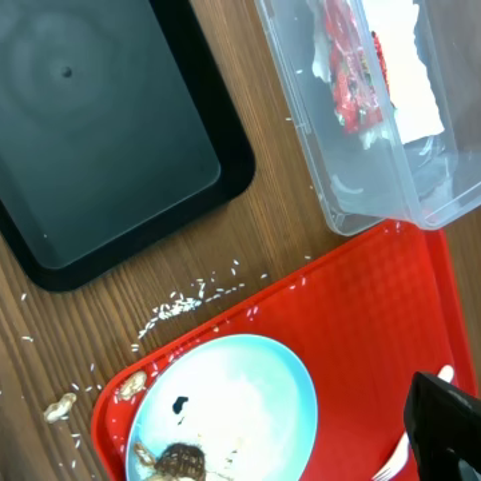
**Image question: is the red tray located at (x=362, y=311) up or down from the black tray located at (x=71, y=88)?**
down

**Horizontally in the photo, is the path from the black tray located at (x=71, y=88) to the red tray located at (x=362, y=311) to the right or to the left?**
right

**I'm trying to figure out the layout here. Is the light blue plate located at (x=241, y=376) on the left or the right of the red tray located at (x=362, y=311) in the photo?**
left

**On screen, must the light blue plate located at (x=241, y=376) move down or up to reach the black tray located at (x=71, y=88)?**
up

